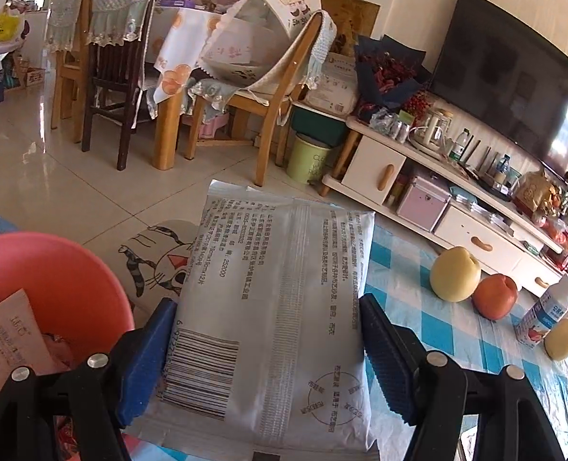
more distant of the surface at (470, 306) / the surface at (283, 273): the surface at (470, 306)
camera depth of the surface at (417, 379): 68 millimetres
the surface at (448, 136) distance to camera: 1422 millimetres
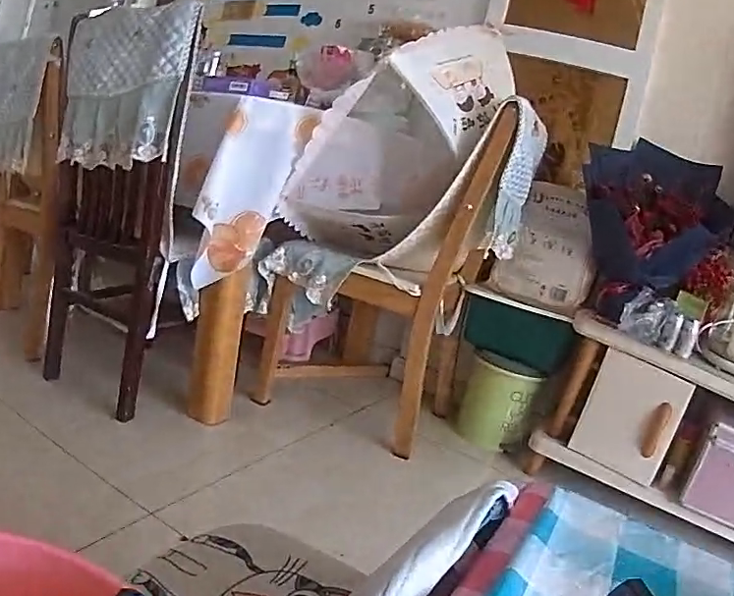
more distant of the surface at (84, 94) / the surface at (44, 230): the surface at (44, 230)
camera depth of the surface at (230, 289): 1355 millimetres
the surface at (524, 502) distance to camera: 465 millimetres
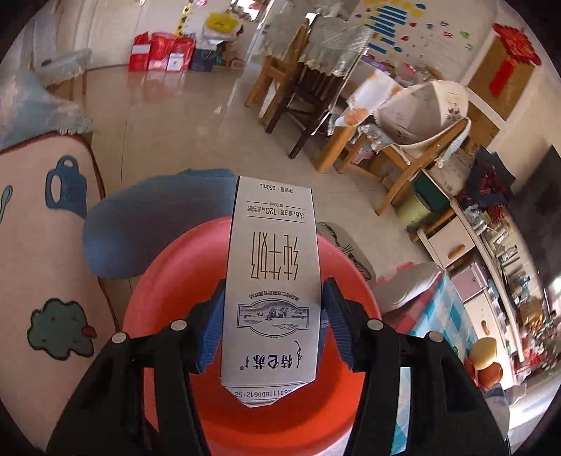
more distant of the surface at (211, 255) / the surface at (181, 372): the surface at (211, 255)
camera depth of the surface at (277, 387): 89 millimetres
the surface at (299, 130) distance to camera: 1698 millimetres
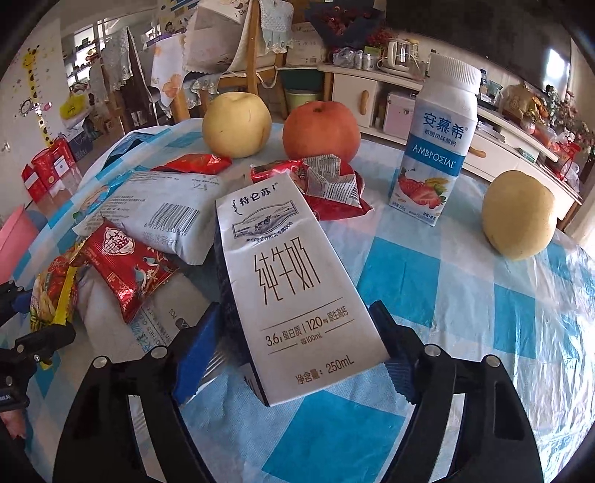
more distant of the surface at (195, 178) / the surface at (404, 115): the surface at (404, 115)
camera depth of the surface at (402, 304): 130 millimetres
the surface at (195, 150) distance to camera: 272 millimetres
